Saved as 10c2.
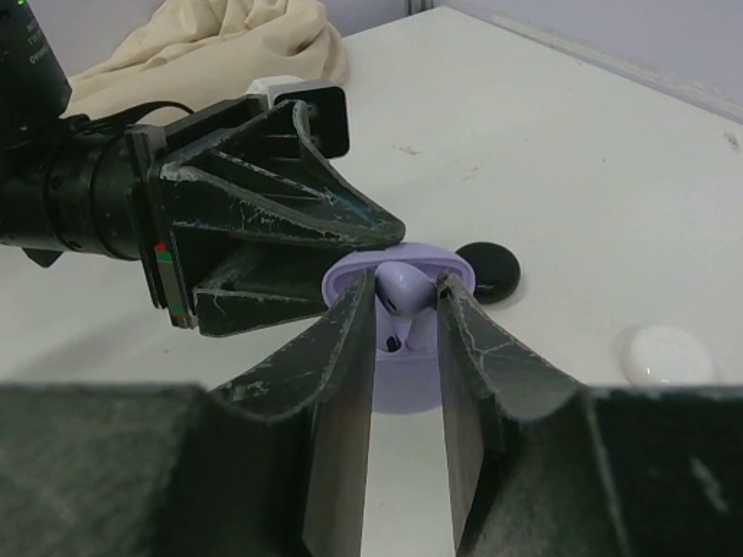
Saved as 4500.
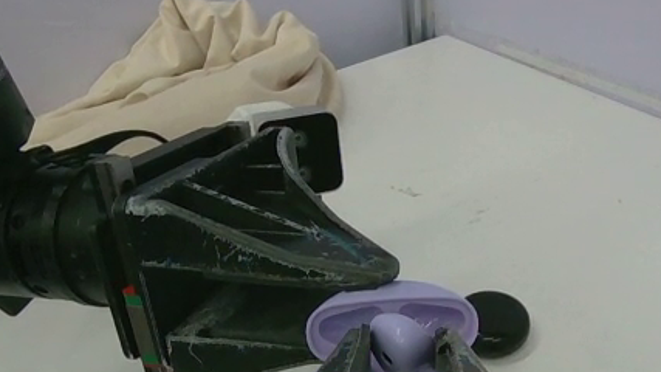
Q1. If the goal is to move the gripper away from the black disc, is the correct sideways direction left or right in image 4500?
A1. Left.

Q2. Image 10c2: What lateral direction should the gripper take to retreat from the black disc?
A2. Left.

